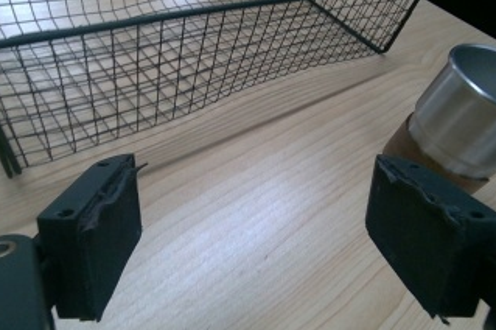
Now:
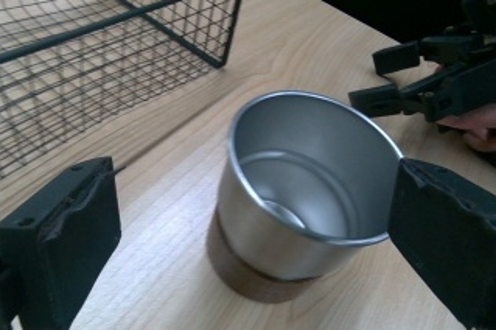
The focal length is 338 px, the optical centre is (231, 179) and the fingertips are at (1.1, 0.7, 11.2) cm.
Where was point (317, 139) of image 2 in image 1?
out of view
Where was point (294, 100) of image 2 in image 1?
[487, 55]
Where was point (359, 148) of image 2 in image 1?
out of view
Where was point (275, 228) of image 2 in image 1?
[485, 110]
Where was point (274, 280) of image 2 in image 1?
[449, 173]
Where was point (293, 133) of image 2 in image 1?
[485, 77]
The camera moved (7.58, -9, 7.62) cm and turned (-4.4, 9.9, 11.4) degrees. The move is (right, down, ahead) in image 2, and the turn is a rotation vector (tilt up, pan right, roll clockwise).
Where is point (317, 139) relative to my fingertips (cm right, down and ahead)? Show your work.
Match in image 1: out of view, so can't triangulate
Depth by eye ≈ 17.4 cm
Right of the camera = (x - centre x) · depth / focal length = (317 - 231) · 17.4 / 338 = 4.4 cm
Down from the camera = (y - centre y) · depth / focal length = (139 - 179) · 17.4 / 338 = -2.1 cm
Offset = (right, down, depth) - fingertips = (4.4, -2.1, 17.4) - (1.1, 0.7, 11.2) = (3.3, -2.8, 6.2) cm
Between the fingers? no
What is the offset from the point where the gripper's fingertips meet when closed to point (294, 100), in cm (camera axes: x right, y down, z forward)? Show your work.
Match in image 1: (487, 55)
Lens distortion: small
Without the rotation = (487, 55) rotated by (4.4, -9.9, -11.4) degrees = (383, -1)
Disparity in y = -1 - 100 = -101 px
Pixels from centre = -1 - 179 = -180 px
Depth = (focal length · move down - pixels from centre · move ahead) / disparity = (338 · (-9) - (-180) · 7.62) / (-101) = (-3042 - (-1371.6)) / (-101) = -1670.4 / (-101) = 16.5 cm
Right of the camera = (x - centre x) · depth / focal length = (294 - 231) · 16.5 / 338 = 3.1 cm
Down from the camera = (y - centre y) · depth / focal length = (100 - 179) · 16.5 / 338 = -3.9 cm
Offset = (right, down, depth) - fingertips = (3.1, -3.9, 16.5) - (1.1, 0.7, 11.2) = (2.0, -4.6, 5.3) cm
Between the fingers? no
